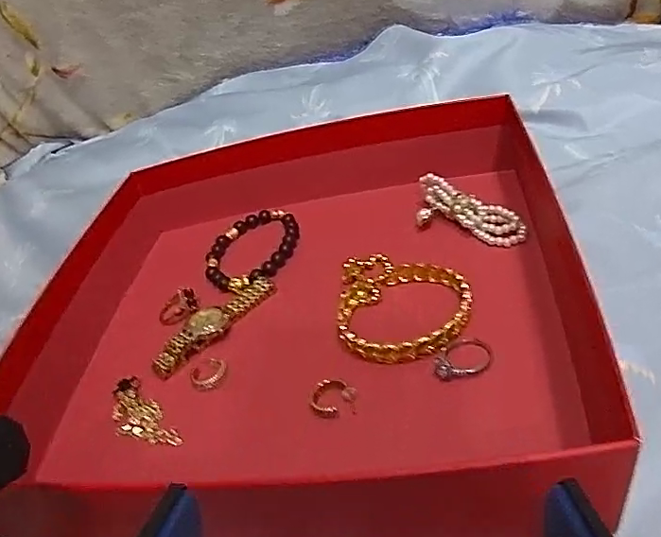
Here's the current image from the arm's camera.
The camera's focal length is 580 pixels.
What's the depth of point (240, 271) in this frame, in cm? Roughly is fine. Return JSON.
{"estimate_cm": 32}
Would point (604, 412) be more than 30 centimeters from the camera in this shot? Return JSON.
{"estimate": false}
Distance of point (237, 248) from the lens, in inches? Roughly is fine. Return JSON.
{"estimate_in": 14}
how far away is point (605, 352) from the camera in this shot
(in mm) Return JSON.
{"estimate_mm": 154}
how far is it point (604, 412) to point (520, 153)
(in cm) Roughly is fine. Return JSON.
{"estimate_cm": 18}
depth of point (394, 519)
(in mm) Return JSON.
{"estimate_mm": 149}
